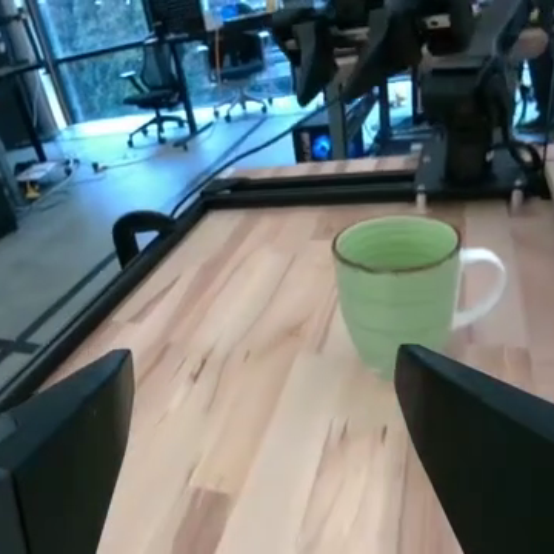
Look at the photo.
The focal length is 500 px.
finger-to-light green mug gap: 24 centimetres
